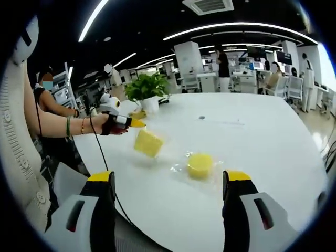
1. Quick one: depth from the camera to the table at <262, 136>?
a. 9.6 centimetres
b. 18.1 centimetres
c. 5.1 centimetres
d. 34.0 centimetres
d.
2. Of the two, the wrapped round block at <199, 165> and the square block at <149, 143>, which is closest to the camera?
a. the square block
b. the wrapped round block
b.
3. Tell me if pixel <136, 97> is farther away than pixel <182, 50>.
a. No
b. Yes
a.
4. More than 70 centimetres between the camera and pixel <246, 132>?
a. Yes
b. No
b.
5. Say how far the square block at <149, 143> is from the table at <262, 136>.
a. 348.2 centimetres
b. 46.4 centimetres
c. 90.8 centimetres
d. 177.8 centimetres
b.
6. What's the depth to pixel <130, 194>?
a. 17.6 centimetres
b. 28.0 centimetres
b.
